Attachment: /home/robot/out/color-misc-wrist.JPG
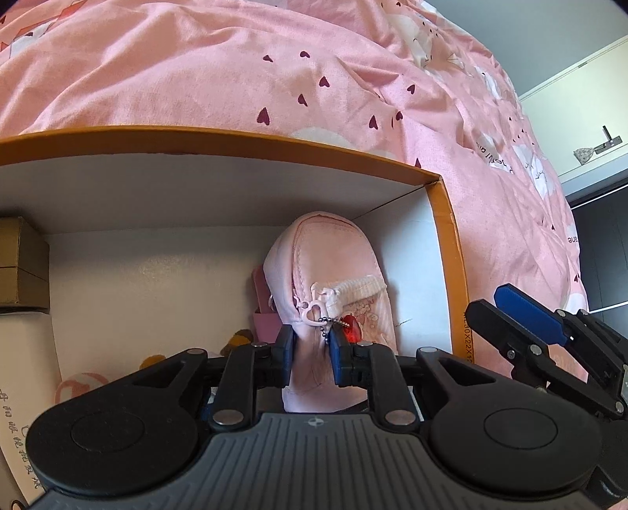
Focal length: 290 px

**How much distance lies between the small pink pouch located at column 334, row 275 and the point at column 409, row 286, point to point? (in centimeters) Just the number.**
6.6

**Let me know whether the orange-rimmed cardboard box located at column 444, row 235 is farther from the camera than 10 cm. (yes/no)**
yes

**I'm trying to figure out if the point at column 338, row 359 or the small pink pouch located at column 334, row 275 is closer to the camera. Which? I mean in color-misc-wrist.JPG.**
point at column 338, row 359

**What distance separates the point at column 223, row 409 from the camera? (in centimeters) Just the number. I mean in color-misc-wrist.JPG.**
6.2

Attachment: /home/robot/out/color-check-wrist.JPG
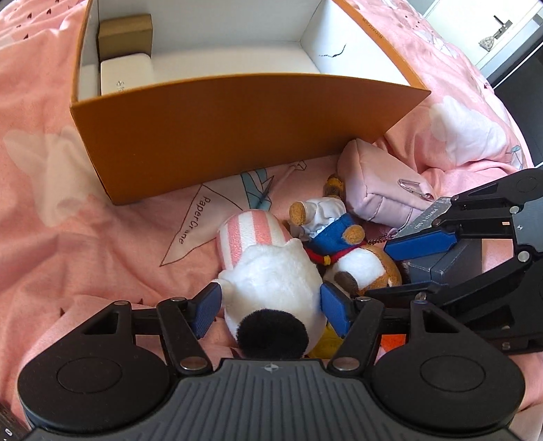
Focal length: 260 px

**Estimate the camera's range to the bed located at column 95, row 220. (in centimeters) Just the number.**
15.7

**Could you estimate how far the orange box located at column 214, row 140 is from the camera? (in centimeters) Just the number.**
15.8

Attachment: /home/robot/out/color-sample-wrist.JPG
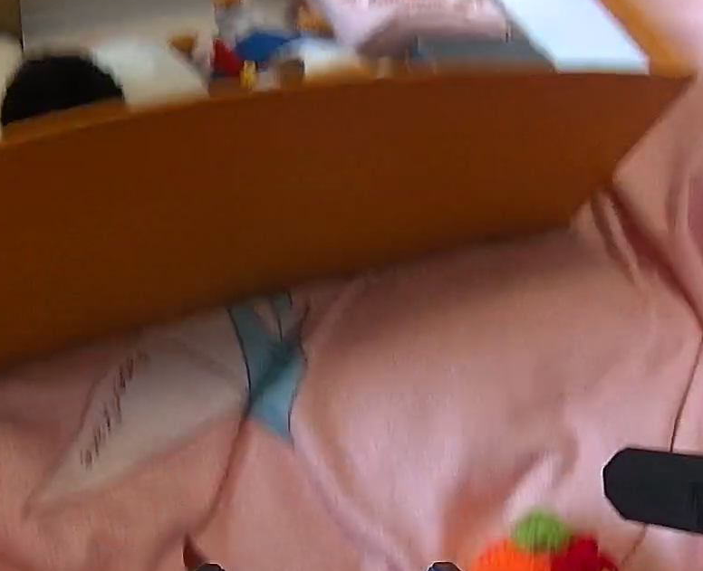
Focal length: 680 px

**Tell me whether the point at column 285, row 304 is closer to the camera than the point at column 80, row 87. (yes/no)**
no

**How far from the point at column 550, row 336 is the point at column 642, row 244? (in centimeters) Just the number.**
8.4

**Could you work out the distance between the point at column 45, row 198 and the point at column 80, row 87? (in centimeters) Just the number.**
4.3

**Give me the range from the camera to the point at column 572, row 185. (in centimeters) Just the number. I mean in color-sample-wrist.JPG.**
28.6

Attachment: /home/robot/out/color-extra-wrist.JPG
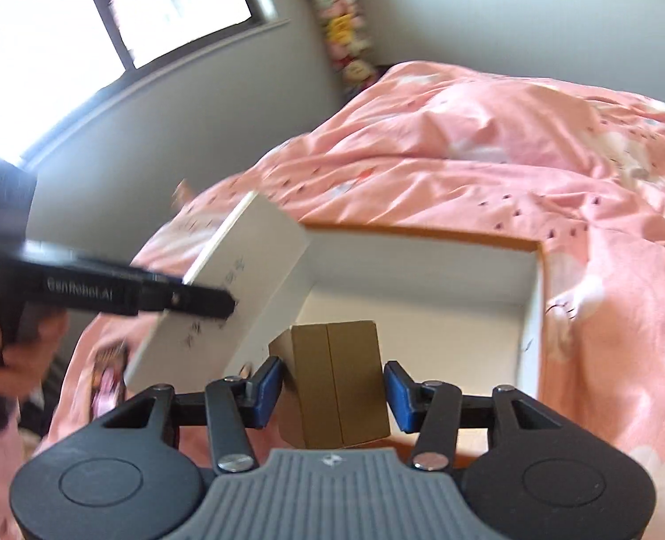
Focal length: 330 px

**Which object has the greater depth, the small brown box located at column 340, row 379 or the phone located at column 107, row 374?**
phone

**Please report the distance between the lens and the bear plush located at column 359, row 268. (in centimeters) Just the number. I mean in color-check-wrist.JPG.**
17.6

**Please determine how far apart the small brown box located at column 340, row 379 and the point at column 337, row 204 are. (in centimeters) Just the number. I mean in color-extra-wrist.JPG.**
43.5

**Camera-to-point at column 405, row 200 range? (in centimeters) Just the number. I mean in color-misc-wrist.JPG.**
18.6

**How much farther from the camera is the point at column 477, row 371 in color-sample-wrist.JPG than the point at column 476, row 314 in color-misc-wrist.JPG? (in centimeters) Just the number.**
11.1

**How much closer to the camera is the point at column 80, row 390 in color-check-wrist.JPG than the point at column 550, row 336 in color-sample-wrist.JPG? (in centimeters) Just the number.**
23.1

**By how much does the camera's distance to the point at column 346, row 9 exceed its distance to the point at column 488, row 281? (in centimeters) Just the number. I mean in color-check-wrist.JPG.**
15.1

